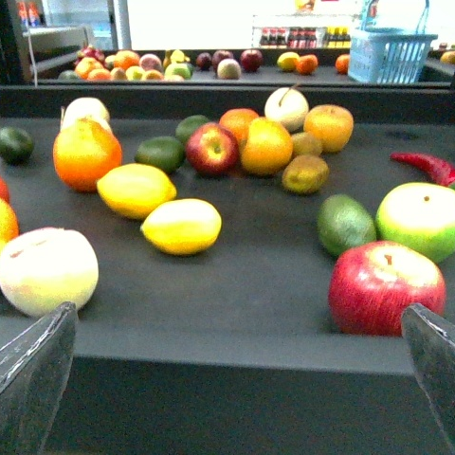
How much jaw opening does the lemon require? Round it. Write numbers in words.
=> six centimetres
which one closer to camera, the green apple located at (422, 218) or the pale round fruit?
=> the pale round fruit
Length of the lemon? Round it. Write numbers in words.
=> eight centimetres
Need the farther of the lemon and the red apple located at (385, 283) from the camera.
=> the lemon
